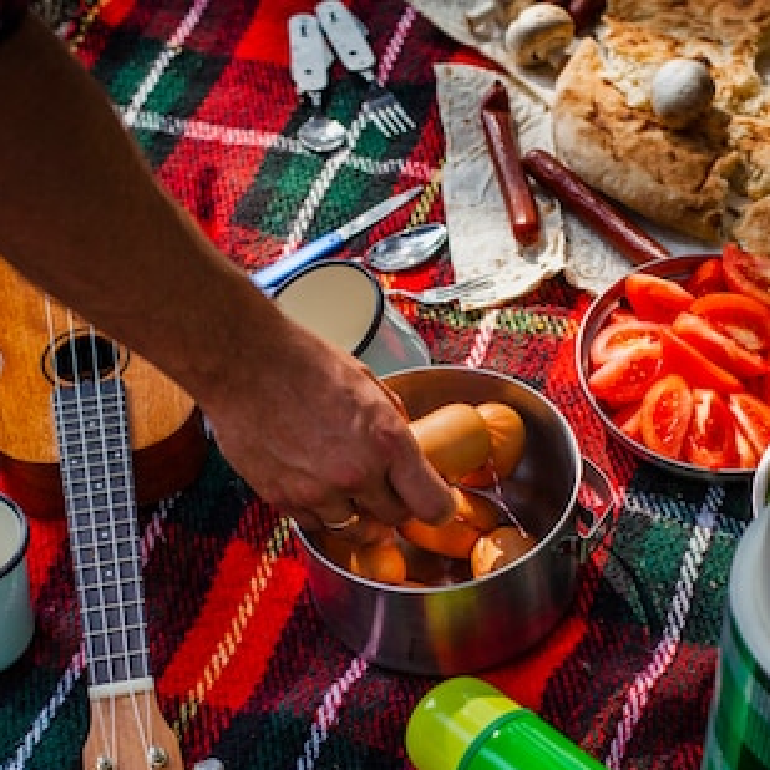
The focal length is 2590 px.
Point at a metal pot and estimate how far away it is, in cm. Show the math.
Pixel: (499, 594)
Edges: (389, 666), (566, 422)
Size in the image = √((566 - 389)² + (666 - 422)²) = 301 px
Real size ≈ 17.1 cm
Distance = focal length · real size / size in the image = 2590 · 17.1 / 301 = 147.1 cm
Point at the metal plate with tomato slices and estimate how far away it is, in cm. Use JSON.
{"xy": [711, 380], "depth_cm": 160.1}
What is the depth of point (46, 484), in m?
1.572
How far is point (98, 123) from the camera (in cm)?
120.7
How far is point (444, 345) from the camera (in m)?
1.690
